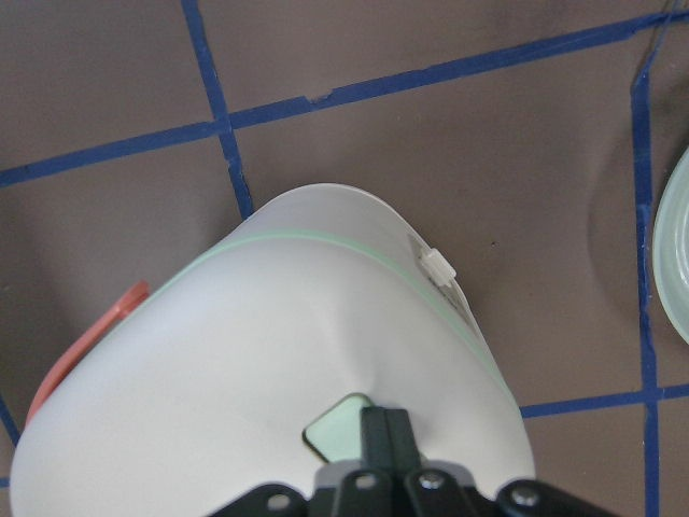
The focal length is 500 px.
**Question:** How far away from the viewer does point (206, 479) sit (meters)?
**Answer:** 0.160 m

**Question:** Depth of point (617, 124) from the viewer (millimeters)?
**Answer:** 290 mm

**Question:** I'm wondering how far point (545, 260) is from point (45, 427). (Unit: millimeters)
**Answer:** 279 mm

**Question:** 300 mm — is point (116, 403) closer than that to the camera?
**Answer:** yep

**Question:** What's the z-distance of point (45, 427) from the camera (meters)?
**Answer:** 0.165 m

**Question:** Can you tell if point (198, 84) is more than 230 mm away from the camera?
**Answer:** yep

